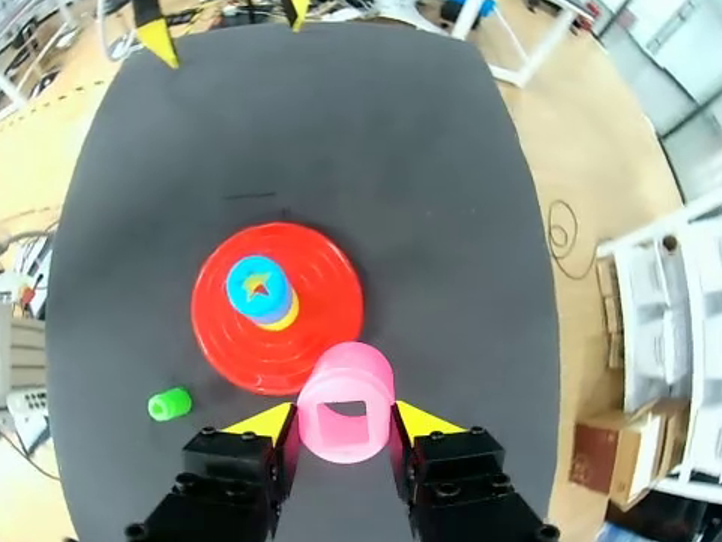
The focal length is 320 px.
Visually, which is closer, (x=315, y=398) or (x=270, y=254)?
(x=315, y=398)

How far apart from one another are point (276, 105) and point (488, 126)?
11.71 inches

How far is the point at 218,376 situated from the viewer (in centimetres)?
28.7

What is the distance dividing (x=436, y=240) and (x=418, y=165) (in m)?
0.099

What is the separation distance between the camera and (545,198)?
4.330 feet

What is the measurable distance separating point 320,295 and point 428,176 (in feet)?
0.647

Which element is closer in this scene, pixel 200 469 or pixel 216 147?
pixel 200 469

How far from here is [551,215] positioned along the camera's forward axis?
130.3 cm

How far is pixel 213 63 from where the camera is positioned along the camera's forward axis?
0.381 meters

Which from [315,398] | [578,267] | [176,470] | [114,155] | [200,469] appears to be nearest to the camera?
[200,469]

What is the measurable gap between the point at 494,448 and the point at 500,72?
1955mm

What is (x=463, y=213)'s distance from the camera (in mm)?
364

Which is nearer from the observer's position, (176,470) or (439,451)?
(439,451)

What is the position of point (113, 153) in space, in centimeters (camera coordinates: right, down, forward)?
(-35.0, -17.5, 32.8)

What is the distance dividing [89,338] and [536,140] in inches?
73.63

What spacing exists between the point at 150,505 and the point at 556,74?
2.750 meters

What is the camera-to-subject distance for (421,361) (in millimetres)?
318

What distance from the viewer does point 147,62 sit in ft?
1.225

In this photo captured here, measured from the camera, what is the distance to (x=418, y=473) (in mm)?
72

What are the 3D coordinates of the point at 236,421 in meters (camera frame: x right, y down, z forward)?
(-0.126, 0.151, 0.279)

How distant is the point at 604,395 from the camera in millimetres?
1139

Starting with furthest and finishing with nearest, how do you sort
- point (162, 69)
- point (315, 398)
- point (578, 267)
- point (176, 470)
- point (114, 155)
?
1. point (578, 267)
2. point (162, 69)
3. point (114, 155)
4. point (176, 470)
5. point (315, 398)

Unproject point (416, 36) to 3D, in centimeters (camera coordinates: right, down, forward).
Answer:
(9.8, -41.4, 44.1)
